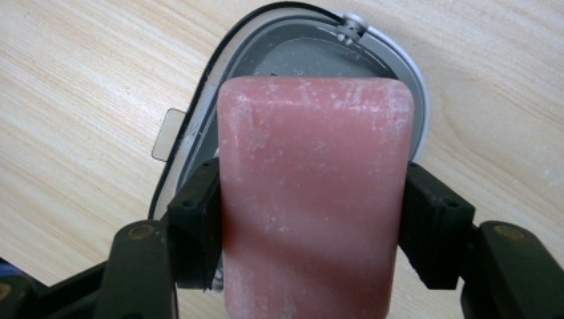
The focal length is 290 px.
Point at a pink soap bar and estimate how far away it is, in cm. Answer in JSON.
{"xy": [315, 130], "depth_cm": 7.1}
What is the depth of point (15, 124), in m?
0.193
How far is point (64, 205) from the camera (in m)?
0.200
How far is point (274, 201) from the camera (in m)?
0.077
